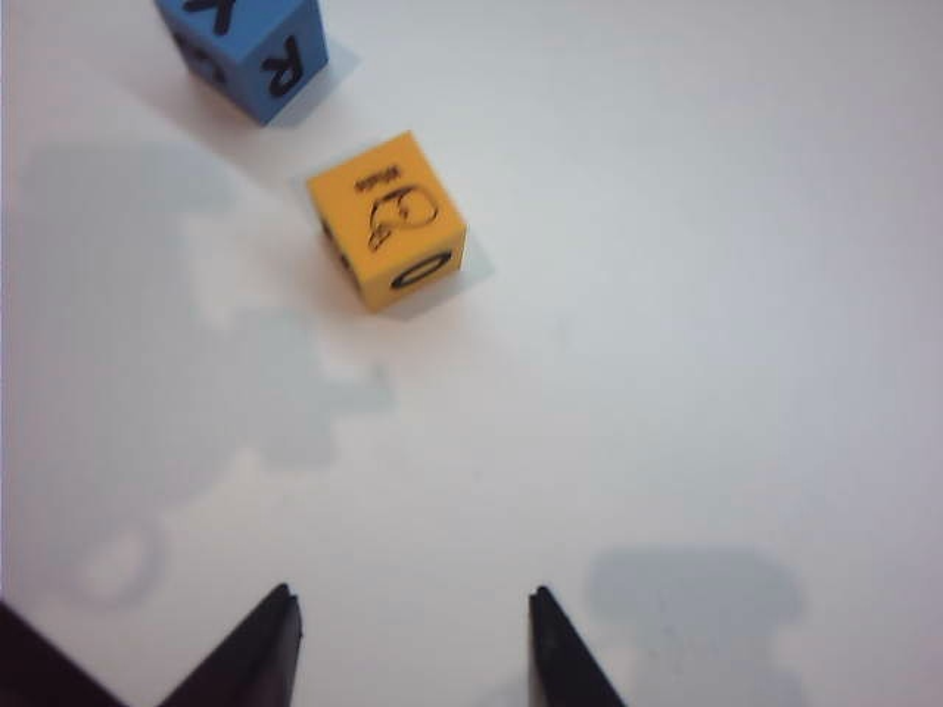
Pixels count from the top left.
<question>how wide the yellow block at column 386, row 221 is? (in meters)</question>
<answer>about 0.052 m</answer>
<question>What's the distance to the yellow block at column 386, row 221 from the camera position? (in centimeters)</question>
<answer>about 27.5 cm</answer>
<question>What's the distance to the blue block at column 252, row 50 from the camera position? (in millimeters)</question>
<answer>about 289 mm</answer>
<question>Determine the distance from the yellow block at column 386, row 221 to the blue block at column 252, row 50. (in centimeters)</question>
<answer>about 9.7 cm</answer>
